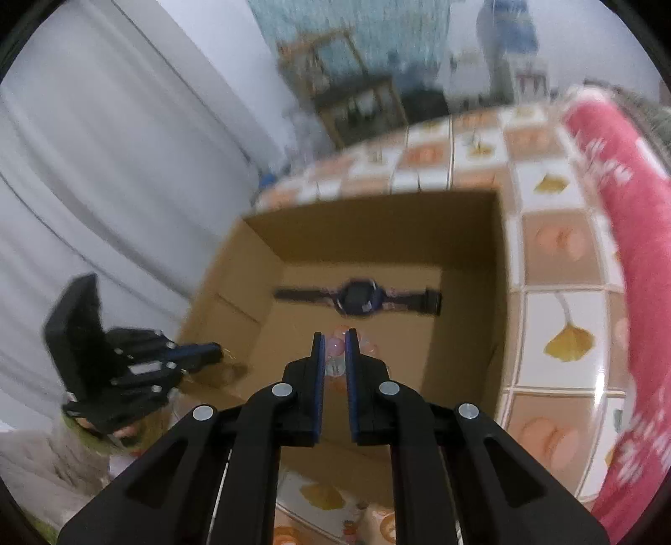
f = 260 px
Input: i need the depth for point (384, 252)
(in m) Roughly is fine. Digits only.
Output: 0.29
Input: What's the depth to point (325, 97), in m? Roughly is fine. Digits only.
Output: 1.05
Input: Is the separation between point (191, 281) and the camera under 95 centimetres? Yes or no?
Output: no
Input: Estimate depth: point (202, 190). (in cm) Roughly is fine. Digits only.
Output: 130
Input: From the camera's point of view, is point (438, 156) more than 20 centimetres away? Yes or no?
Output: yes
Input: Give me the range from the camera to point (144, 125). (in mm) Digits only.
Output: 923
